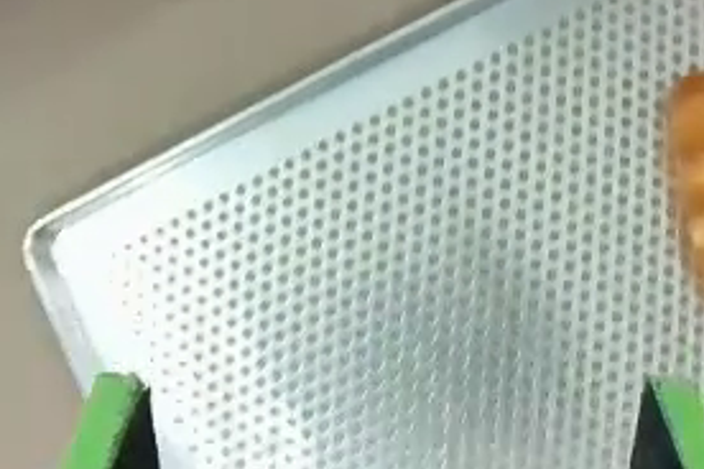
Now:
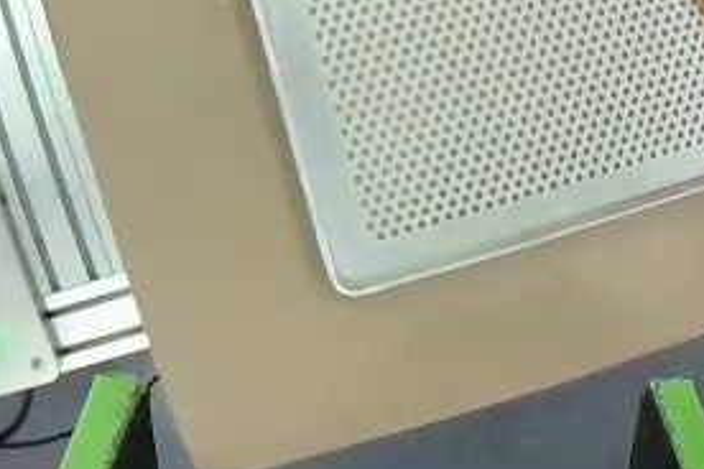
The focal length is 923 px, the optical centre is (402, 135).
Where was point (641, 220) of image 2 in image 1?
out of view
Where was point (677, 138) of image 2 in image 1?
out of view
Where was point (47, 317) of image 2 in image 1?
out of view
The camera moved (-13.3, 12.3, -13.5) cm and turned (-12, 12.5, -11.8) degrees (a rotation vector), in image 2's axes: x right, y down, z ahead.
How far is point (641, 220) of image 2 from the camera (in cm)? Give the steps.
In image 1: out of view, so can't triangulate
Estimated depth ≈ 54.7 cm
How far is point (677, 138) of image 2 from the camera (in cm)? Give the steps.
In image 1: out of view, so can't triangulate
Estimated depth ≈ 54.4 cm
